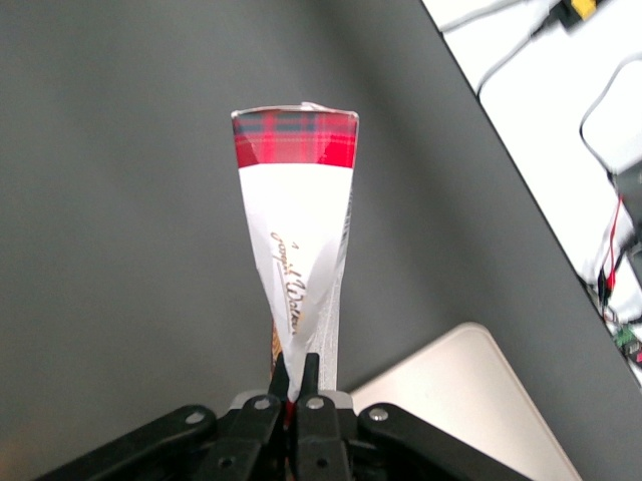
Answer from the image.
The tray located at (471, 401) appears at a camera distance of 0.60m.
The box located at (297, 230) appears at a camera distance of 0.13m.
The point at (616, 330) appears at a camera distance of 0.59m.
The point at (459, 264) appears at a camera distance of 0.57m.
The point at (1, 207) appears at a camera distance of 0.56m.
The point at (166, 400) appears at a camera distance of 0.59m.
